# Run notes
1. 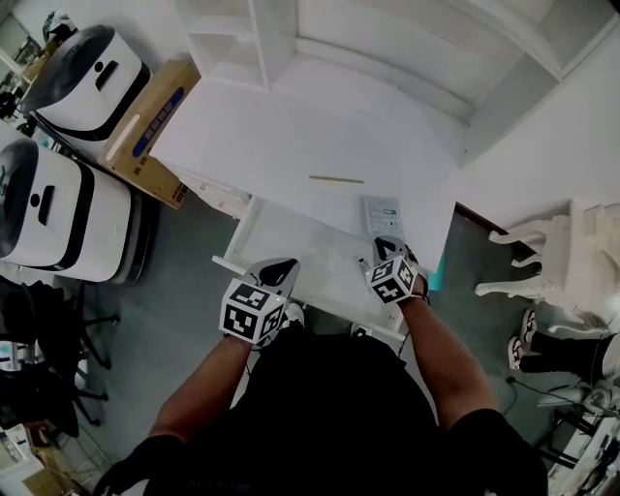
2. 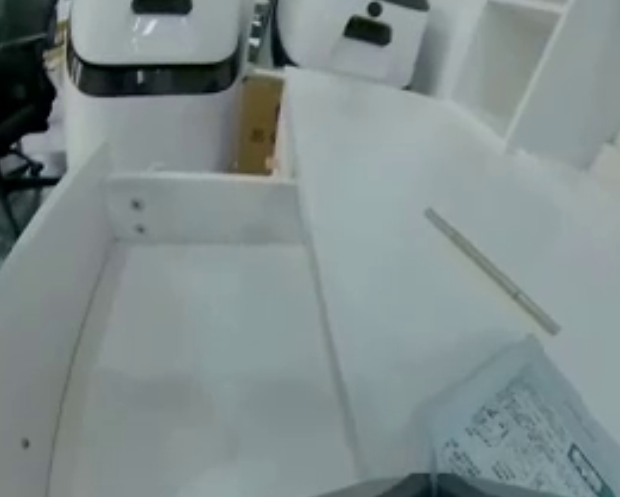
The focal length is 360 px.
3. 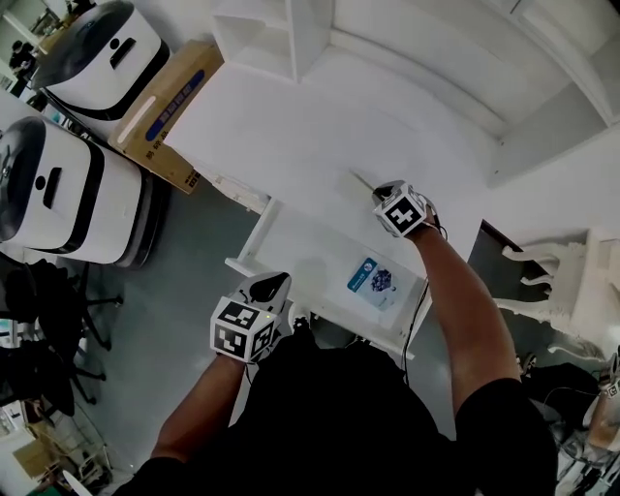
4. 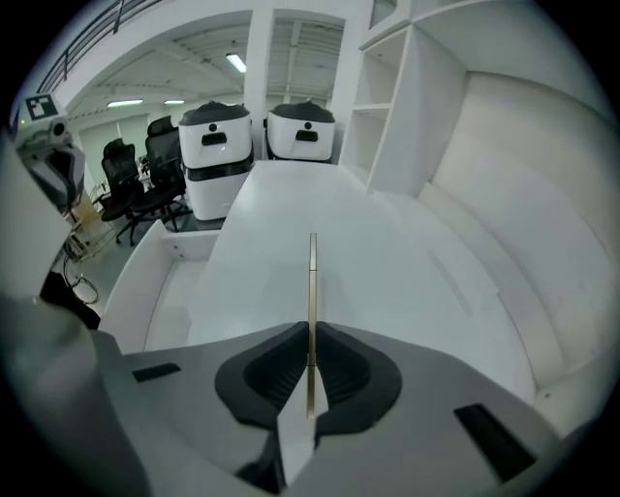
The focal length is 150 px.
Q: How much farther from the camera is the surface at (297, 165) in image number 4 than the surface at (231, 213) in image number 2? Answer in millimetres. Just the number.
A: 100
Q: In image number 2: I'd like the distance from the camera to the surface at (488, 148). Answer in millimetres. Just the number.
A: 532
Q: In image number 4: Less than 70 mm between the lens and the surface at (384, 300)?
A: No.
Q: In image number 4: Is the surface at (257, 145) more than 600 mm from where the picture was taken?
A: Yes.
